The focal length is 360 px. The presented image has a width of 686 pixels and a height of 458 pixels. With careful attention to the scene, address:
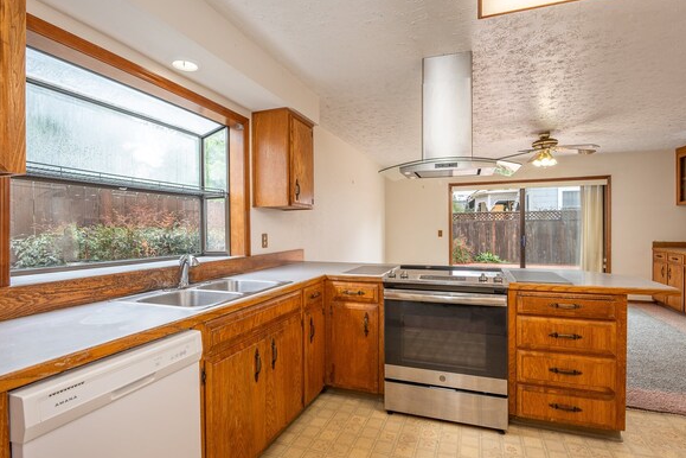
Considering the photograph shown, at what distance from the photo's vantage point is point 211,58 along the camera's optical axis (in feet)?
6.13

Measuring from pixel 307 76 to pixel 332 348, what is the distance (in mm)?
1933

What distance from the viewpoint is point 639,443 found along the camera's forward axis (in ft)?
6.54

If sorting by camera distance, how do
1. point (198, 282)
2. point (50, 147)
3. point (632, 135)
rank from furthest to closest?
point (632, 135) > point (198, 282) > point (50, 147)

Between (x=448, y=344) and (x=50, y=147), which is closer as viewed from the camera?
(x=50, y=147)

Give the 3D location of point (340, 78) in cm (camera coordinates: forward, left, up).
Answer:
(265, 2, 110)

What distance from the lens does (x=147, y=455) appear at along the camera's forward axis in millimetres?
1114

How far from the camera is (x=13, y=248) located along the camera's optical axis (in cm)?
153

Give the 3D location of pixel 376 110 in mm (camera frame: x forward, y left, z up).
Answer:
(3356, -307, 1092)

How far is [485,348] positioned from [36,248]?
91.4 inches

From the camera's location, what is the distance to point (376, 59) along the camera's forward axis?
2.35 meters

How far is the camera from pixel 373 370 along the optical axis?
7.89 ft

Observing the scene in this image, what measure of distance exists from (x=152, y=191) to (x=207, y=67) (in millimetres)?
806

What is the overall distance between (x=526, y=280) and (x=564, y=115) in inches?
87.6

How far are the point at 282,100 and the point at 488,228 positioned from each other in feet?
15.5

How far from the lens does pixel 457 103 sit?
233 cm

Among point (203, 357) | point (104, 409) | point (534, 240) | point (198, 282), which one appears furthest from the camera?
point (534, 240)

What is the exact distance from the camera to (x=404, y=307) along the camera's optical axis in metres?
2.24

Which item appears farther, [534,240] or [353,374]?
[534,240]

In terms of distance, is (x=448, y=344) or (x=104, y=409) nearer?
(x=104, y=409)

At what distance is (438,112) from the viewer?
2.36 meters

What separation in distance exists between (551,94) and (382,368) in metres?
2.55

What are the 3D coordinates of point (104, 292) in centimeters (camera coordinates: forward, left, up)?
(163, 108, -29)
